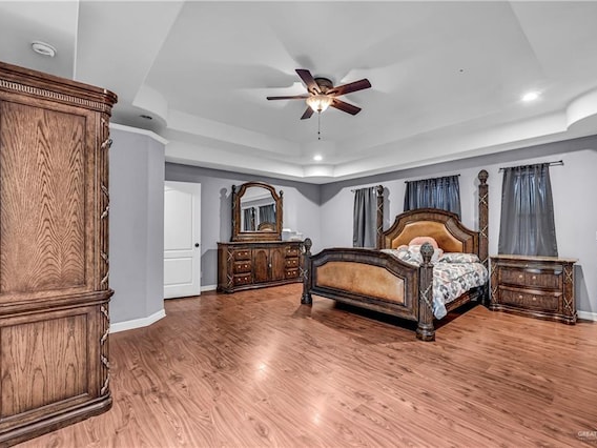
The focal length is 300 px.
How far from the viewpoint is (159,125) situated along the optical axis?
418 cm

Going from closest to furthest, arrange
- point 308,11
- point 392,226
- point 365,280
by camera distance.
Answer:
point 308,11
point 365,280
point 392,226

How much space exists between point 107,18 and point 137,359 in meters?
2.80

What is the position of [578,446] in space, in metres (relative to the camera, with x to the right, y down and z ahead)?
(1.59, 1.26, 1.70)

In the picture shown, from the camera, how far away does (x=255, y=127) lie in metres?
5.43

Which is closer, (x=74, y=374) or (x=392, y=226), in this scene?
(x=74, y=374)

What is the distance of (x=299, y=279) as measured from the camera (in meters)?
6.89

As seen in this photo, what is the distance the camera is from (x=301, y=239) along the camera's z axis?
7285 mm

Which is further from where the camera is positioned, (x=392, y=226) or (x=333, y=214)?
(x=333, y=214)

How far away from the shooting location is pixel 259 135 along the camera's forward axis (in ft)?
19.1

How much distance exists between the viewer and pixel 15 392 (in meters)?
1.77

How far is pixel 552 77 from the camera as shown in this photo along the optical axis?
10.1 feet

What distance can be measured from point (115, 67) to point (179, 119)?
80.2 inches

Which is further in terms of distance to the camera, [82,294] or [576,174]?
[576,174]

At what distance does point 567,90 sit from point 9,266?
5298 millimetres

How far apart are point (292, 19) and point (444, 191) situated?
420 cm

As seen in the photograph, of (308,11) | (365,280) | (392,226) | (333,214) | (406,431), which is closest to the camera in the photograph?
(406,431)

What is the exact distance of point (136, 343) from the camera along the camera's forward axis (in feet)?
10.7

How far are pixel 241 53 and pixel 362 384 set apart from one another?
3242mm

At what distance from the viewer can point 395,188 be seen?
6368 millimetres

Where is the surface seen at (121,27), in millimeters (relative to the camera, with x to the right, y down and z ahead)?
(-1250, -1385, 2146)

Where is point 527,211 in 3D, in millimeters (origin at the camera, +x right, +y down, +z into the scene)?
(3491, -185, 4571)

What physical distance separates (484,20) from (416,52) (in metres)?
0.61
